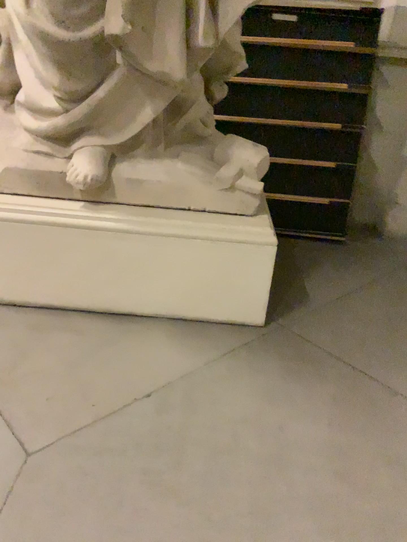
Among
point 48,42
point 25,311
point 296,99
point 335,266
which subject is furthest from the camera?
point 296,99

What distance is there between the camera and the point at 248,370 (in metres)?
1.86

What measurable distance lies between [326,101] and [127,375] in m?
2.40

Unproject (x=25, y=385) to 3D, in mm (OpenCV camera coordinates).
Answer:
(-654, 444, 1664)

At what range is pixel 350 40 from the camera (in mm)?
3021

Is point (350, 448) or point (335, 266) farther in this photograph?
point (335, 266)

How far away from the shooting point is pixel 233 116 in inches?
123

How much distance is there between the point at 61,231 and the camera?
2.01 meters

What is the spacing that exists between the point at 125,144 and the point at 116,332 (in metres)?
0.86

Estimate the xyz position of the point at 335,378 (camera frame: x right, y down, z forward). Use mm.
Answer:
(543, 468, 1849)

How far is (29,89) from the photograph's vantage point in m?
2.03

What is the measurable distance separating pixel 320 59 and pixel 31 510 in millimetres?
3072

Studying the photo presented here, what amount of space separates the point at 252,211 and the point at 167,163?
0.45m

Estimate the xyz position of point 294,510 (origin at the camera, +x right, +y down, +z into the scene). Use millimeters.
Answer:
(264, 704, 1293)

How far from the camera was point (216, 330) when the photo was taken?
2092mm

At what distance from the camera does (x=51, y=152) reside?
6.82 ft

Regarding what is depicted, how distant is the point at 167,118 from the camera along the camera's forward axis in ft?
7.03

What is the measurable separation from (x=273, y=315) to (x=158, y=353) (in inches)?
25.5

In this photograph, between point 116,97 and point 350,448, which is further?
point 116,97

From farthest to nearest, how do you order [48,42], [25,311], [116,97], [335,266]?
[335,266] > [25,311] > [116,97] > [48,42]

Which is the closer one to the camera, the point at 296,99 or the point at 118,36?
the point at 118,36

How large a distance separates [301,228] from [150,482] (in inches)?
92.9

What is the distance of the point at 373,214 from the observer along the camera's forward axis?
3.54 metres
